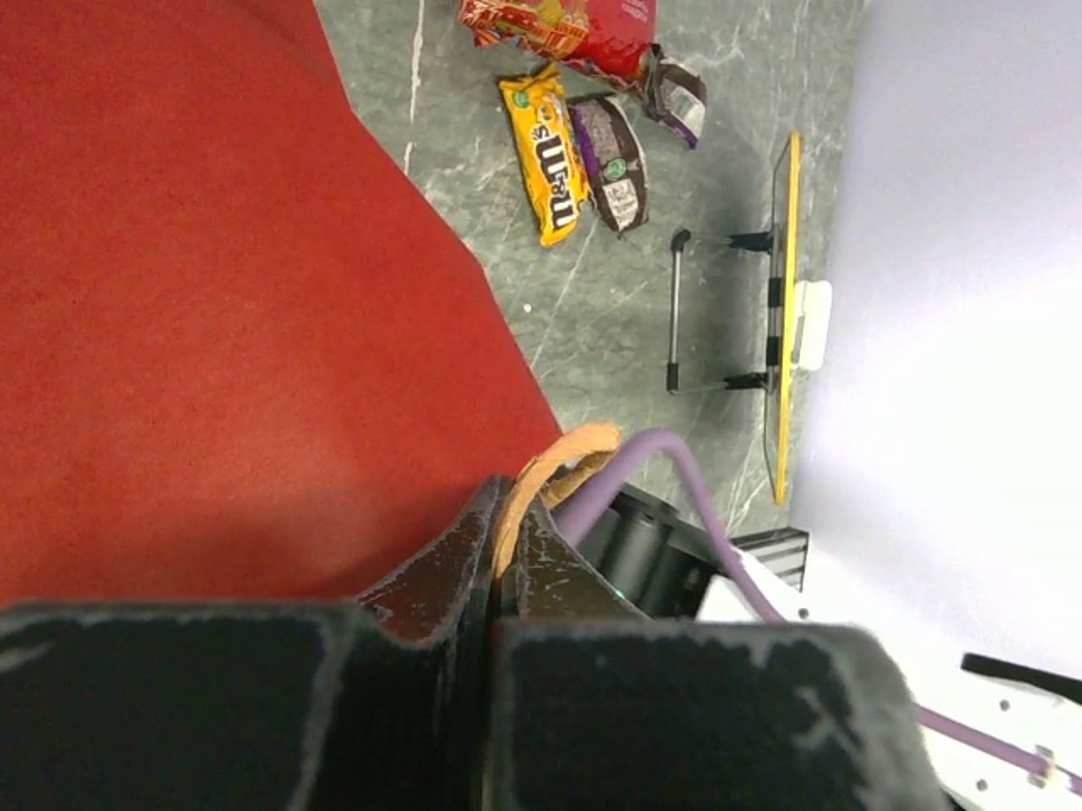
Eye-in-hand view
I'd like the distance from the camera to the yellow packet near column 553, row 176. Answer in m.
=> 0.483
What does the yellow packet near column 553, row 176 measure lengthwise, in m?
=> 0.113
